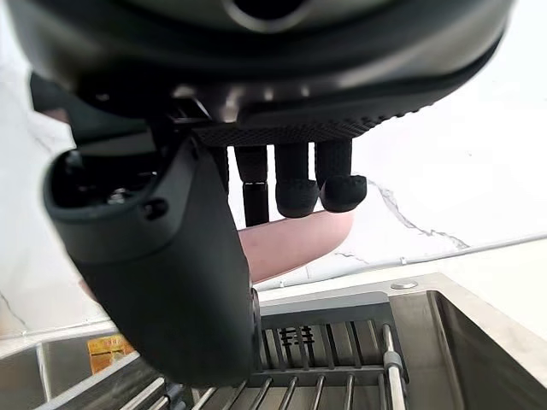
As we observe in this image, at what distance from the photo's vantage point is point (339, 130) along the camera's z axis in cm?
8.1

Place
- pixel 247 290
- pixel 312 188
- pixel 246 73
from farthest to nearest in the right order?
pixel 312 188 → pixel 247 290 → pixel 246 73

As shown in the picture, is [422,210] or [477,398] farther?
[422,210]

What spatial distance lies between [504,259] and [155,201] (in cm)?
41.9

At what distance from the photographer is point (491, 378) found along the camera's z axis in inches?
5.89

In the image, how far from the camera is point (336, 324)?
263 millimetres

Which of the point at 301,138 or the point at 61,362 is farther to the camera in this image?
the point at 61,362

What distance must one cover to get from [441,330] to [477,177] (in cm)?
25.7

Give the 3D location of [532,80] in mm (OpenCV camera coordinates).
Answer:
(364, -184, 357)

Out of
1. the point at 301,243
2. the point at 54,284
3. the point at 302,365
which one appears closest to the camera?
the point at 301,243

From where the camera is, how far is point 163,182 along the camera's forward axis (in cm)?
4.7

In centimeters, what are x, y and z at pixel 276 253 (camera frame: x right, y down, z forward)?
(-0.1, 2.8, 16.4)

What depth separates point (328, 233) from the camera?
0.187 m

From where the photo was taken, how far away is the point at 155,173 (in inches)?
1.91

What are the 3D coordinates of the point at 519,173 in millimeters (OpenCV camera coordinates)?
(342, -50, 361)

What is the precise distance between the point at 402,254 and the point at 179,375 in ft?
1.333

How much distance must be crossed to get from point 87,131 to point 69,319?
771 mm

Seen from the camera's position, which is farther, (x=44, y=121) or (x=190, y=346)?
(x=44, y=121)

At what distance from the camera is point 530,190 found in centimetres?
35.6

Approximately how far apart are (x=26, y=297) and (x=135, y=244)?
35.44 inches

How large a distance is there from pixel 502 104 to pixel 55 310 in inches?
38.86

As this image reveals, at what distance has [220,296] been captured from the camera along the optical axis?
2.39 inches

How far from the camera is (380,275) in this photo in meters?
0.389
